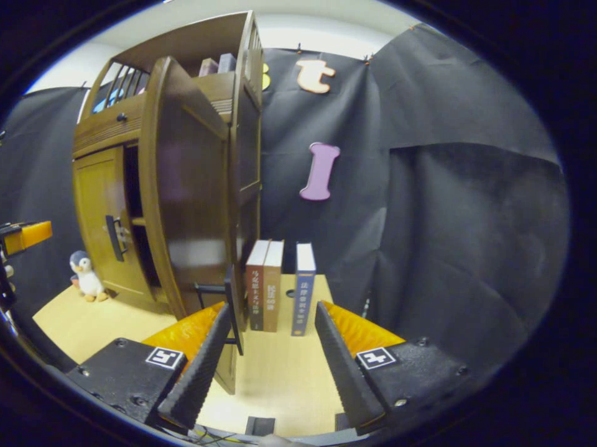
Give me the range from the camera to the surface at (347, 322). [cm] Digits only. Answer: 10.6
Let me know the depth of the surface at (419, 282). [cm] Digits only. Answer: 65.8
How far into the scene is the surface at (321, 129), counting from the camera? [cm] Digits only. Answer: 85.1
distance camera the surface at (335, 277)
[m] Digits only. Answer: 1.043
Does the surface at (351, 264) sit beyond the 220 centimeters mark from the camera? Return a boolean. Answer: False
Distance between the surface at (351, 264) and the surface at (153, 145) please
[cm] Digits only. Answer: 105.5
